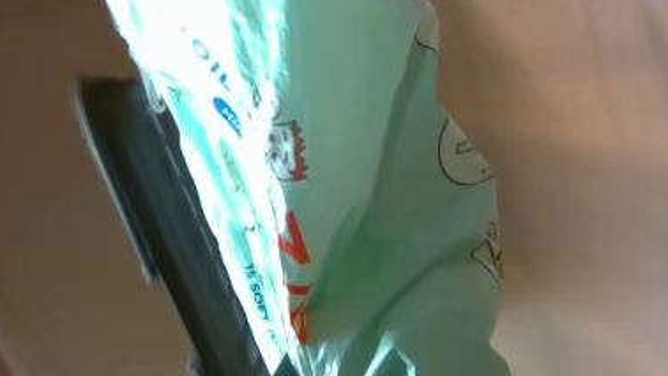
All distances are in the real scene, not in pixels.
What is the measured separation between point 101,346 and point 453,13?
773 mm

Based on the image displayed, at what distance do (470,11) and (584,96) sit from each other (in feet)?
0.353

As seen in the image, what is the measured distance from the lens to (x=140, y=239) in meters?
0.468

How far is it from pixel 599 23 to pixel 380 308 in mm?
248

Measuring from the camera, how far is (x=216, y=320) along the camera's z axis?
19.65 inches

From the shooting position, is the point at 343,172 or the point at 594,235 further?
the point at 594,235

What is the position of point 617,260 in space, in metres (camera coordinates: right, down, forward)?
(0.166, 0.042, 0.331)

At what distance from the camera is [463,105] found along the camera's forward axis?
1.442 ft

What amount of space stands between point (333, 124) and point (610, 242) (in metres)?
0.311

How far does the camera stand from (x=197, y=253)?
1.598ft

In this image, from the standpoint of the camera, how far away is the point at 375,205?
70mm

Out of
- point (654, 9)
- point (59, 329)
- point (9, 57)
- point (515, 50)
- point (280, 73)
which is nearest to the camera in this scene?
point (280, 73)

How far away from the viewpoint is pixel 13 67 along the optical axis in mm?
814

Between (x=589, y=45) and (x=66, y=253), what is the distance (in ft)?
2.668

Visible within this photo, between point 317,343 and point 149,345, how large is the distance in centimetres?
93.4

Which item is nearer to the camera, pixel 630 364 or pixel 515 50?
pixel 515 50

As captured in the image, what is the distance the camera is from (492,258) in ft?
0.247

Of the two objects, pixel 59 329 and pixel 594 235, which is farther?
pixel 59 329

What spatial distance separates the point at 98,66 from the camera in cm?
83.2

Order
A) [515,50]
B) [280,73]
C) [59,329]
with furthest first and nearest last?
[59,329], [515,50], [280,73]

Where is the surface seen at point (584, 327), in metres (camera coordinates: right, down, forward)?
(0.177, 0.098, 0.403)

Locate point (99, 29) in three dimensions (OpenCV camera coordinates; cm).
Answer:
(-33.6, -22.9, 82.4)

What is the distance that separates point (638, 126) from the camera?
268mm
